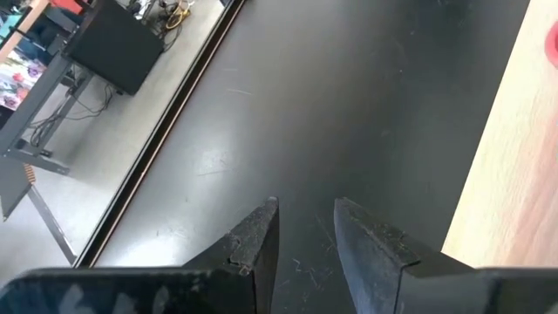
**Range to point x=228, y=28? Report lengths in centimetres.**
About 62.0 centimetres

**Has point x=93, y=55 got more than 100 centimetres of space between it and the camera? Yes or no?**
Yes

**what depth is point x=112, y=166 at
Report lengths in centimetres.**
About 224.1 centimetres

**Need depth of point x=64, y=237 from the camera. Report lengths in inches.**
About 86.0 inches

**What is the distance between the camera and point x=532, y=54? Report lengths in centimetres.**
About 25.3 centimetres

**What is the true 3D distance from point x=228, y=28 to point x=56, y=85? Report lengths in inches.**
About 98.2 inches

